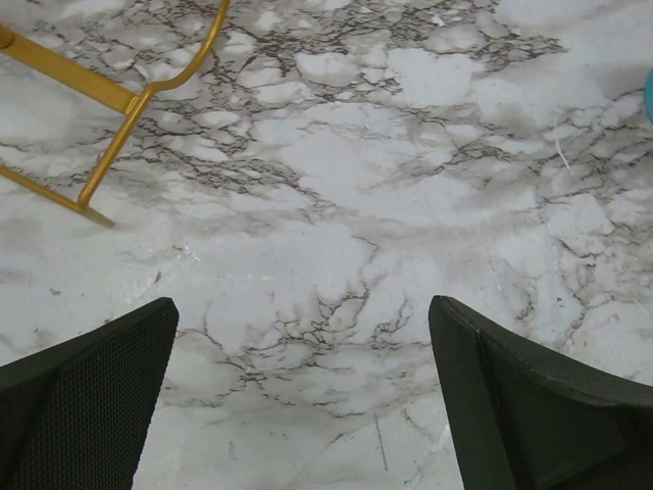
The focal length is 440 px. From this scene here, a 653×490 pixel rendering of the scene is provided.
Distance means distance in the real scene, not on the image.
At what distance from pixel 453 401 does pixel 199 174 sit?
19.5 cm

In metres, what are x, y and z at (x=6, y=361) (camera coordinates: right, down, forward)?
(-0.172, 0.063, 0.233)

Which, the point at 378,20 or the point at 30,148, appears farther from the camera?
the point at 378,20

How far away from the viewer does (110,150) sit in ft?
0.683

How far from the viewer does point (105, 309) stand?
24.3cm

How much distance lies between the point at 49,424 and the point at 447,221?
0.236 m

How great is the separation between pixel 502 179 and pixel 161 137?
212mm

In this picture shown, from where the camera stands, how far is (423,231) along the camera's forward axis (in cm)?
27.0

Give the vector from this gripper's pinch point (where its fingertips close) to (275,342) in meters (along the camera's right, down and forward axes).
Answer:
(-0.020, 0.035, 0.101)

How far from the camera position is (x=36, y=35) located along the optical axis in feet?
0.858

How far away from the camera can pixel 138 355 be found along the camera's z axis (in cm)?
11.6

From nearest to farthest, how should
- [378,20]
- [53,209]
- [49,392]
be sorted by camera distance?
1. [49,392]
2. [53,209]
3. [378,20]

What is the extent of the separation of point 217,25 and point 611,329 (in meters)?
0.308

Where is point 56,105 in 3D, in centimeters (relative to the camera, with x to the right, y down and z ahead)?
(-15.8, -8.2, 25.7)

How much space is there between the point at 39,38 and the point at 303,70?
15.9cm

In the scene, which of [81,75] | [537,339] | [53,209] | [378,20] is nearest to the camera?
[81,75]

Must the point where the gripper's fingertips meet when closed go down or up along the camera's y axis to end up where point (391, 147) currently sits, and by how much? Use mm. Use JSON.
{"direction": "up", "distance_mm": 81}

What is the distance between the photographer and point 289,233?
10.27 inches

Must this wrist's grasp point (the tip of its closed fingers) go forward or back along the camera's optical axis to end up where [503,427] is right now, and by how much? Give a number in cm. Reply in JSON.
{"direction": "back", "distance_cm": 5.8}

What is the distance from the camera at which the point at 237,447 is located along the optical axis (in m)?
0.240

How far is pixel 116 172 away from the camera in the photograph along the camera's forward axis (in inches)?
10.03

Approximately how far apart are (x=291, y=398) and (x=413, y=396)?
71 millimetres

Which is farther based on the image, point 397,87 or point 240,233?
point 397,87

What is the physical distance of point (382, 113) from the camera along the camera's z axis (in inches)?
10.99

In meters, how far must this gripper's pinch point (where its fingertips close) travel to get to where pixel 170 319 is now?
0.043

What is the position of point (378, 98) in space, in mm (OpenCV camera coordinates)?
(33, -93, 280)

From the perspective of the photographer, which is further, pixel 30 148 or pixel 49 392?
pixel 30 148
